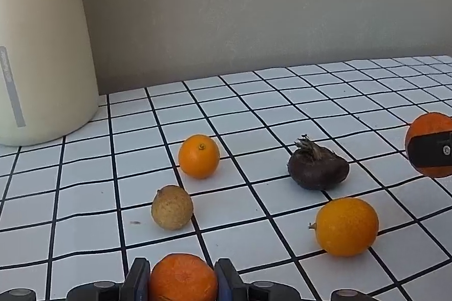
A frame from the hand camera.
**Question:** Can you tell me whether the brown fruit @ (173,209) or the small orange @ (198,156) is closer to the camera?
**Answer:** The brown fruit

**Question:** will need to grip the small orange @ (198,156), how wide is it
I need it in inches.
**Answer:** 1.2 inches

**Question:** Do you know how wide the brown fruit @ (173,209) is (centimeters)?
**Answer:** 2.6 centimeters

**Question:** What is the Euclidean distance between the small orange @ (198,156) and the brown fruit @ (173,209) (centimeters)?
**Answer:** 5.5 centimeters

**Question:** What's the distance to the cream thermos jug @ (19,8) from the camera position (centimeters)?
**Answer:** 29.5 centimeters

